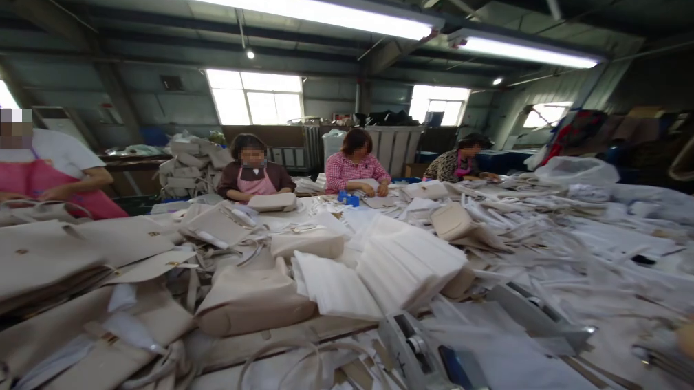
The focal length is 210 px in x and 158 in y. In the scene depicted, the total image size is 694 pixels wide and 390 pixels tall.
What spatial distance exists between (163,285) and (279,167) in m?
1.20

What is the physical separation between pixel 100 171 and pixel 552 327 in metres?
2.16

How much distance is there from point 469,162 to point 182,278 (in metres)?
2.48

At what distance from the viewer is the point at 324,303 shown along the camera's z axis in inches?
17.83

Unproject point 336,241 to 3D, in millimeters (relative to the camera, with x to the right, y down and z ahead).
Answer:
(-40, 236, 798)

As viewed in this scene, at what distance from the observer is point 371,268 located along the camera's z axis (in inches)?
25.06

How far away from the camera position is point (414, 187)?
140.3 cm

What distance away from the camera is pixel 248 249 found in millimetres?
865

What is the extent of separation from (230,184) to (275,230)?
688mm

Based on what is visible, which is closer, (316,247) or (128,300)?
(128,300)

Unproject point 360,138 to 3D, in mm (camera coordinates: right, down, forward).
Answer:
(85, -502, 1513)

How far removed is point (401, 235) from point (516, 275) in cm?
46.5

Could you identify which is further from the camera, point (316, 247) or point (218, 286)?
point (316, 247)

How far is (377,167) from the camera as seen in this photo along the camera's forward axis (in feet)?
5.90

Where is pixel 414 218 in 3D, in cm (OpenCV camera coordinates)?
(33.5, 15.9, 106.5)

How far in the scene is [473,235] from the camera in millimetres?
800

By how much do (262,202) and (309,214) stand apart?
0.961 ft

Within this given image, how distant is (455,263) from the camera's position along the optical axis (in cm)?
56.9

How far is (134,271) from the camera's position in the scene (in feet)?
1.57

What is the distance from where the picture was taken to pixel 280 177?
1616mm
